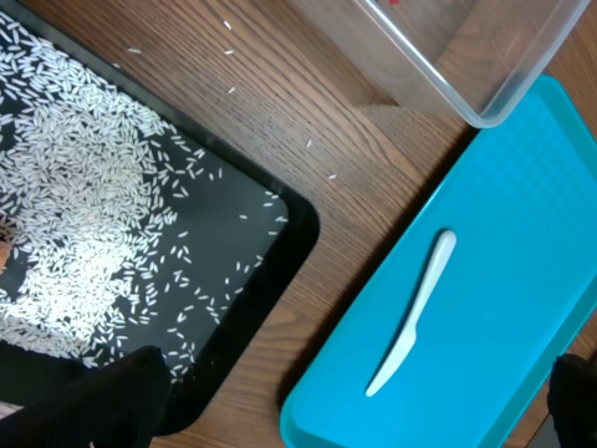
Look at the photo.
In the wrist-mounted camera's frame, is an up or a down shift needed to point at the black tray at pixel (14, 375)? down
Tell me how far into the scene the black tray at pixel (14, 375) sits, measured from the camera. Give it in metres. 0.235
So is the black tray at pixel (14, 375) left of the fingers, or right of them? left
